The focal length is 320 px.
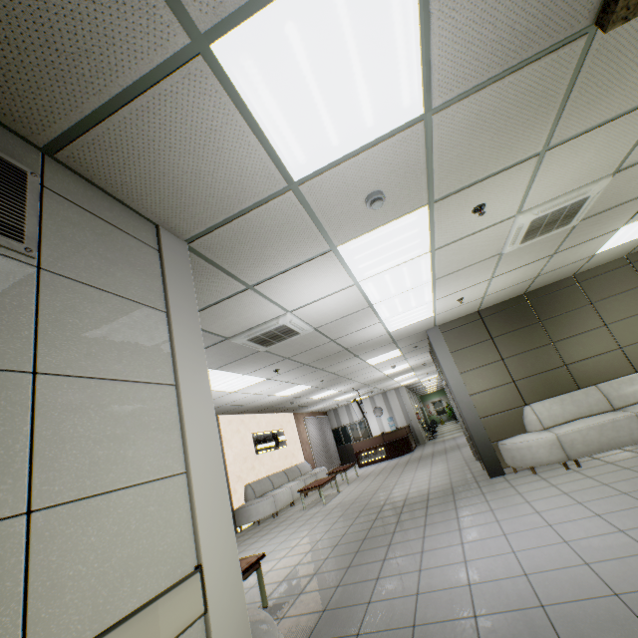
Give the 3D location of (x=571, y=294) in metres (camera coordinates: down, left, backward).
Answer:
(-0.52, -5.35, -6.76)

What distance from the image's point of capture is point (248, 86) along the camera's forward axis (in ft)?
5.35

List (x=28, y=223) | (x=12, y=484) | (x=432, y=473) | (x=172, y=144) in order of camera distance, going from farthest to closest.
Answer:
(x=432, y=473)
(x=172, y=144)
(x=28, y=223)
(x=12, y=484)

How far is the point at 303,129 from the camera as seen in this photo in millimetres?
1936

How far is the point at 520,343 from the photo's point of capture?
685cm

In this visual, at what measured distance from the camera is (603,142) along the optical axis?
2895 millimetres

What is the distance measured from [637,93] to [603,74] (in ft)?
1.82

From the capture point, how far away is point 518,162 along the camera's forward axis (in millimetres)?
2844

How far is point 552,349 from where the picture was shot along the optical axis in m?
6.62

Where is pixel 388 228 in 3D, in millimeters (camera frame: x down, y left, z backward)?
(-901, -692, -3188)

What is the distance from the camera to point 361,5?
1.46 meters

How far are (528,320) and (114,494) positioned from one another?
7791mm

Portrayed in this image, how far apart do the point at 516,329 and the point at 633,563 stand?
16.5 ft

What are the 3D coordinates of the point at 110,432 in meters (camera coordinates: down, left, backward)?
(0.50, 0.93, -1.42)

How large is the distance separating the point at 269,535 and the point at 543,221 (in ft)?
26.6

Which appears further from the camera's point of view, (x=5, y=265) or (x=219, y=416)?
(x=219, y=416)

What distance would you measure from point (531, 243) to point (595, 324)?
3.40m

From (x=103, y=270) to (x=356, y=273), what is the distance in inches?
107

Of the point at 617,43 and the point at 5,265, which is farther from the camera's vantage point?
the point at 617,43

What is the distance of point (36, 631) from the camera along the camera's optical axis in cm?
97

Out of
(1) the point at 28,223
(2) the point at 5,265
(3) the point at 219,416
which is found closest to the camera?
(2) the point at 5,265

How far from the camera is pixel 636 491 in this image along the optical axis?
3807mm

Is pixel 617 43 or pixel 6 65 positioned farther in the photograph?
pixel 617 43
